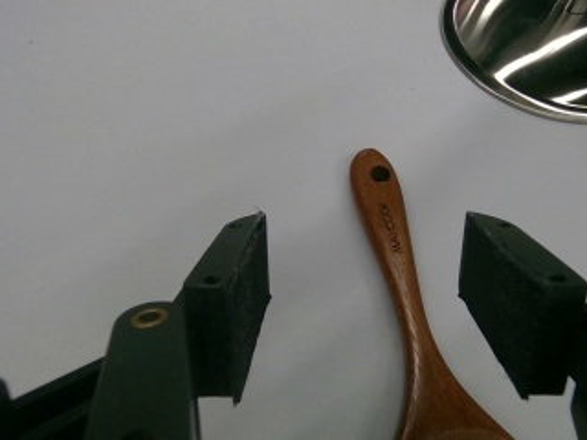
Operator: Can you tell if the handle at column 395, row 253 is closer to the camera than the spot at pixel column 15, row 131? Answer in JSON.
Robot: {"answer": true}
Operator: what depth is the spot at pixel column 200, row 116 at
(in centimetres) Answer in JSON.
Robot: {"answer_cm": 22.7}
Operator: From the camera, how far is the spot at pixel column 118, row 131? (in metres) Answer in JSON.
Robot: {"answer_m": 0.226}
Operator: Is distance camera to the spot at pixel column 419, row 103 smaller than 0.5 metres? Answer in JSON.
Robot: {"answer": true}
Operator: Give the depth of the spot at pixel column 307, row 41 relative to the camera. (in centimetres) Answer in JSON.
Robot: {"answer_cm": 24.8}
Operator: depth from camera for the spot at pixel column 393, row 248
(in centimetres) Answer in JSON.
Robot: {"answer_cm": 17.2}
